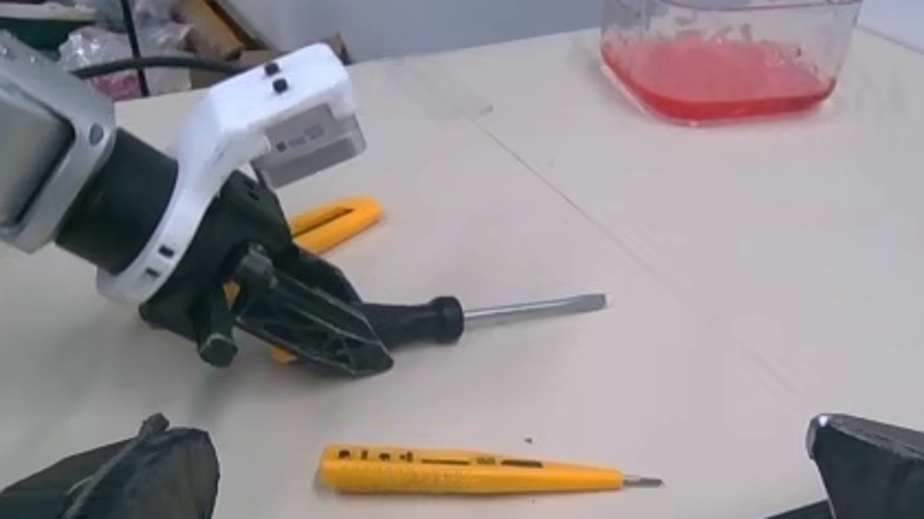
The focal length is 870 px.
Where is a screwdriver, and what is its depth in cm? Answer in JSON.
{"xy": [353, 469], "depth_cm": 31.2}
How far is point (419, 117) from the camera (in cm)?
58.4
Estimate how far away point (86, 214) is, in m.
0.296
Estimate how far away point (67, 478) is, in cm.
7.4
